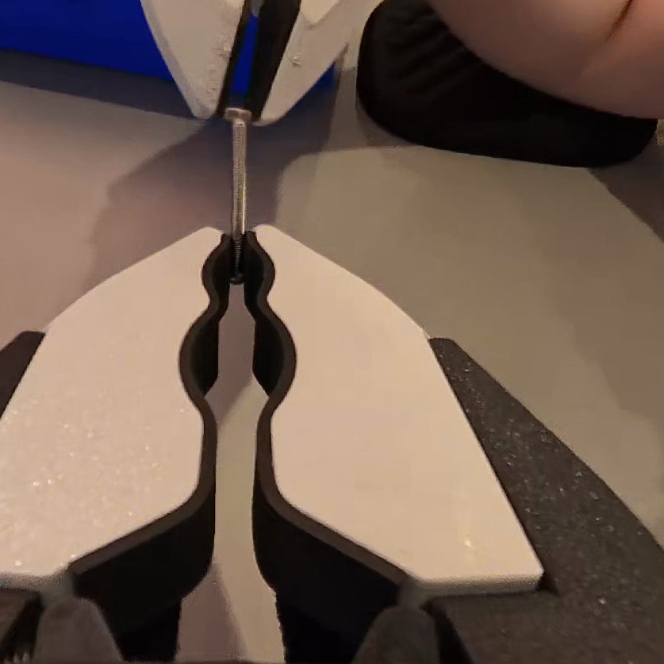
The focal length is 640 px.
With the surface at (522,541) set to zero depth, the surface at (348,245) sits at 0.292 m.
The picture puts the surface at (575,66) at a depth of 0.359 m.
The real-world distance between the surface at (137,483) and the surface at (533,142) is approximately 0.375 m.
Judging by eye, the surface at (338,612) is 0.075 m from the camera.
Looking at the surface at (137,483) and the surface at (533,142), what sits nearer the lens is the surface at (137,483).
